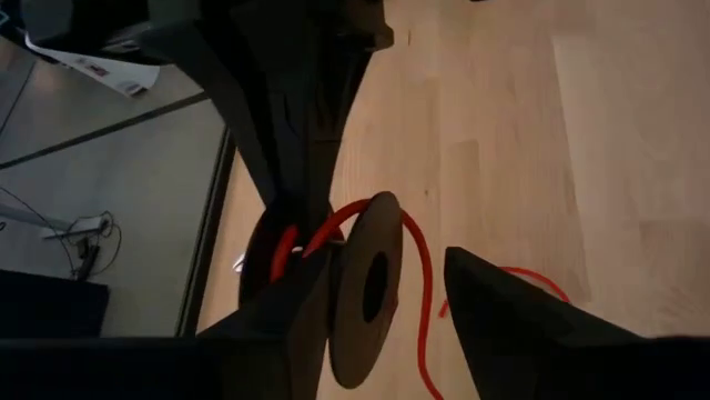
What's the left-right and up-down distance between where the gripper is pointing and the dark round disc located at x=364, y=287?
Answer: Left 0.3 inches and down 0.5 inches.
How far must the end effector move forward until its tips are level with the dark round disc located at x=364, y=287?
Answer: 0.3 inches.
